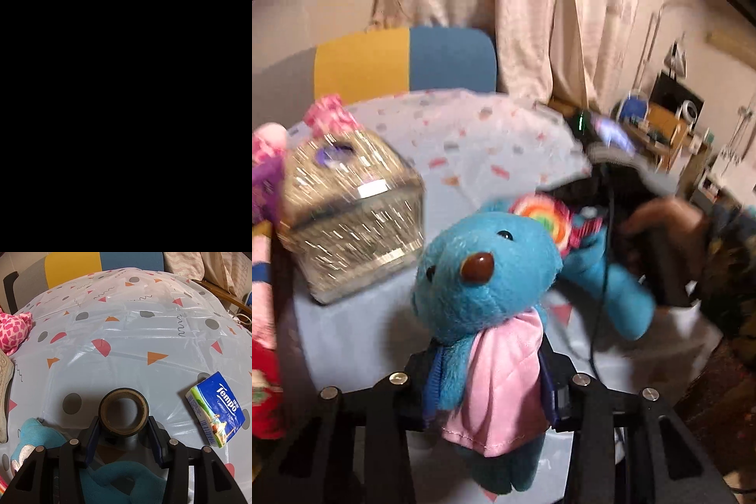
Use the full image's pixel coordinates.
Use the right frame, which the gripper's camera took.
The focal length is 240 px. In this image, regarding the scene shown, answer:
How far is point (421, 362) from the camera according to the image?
8.3cm

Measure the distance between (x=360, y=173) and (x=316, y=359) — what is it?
0.498 feet

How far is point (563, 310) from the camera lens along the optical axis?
0.22 metres

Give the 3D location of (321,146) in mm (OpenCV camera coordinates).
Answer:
(-176, -109, 167)

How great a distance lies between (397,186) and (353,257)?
62 millimetres

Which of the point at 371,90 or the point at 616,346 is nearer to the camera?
the point at 616,346

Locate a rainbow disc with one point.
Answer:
(544,216)

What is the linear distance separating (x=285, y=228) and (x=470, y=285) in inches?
5.14

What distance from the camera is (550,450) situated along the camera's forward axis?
0.415 feet

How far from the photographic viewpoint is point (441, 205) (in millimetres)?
300

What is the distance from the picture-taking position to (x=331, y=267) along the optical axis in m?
0.14

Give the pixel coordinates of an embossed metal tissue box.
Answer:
(351, 217)

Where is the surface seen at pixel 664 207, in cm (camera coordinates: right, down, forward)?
(12.6, -3.7, 15.4)

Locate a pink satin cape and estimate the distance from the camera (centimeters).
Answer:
(505, 381), 8.0 centimeters

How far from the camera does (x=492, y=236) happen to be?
9.0 cm

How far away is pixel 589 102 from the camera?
1.09 m

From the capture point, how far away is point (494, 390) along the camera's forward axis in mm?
77

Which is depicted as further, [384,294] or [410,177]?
[384,294]

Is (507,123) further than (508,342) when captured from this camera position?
Yes

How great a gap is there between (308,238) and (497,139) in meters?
0.45
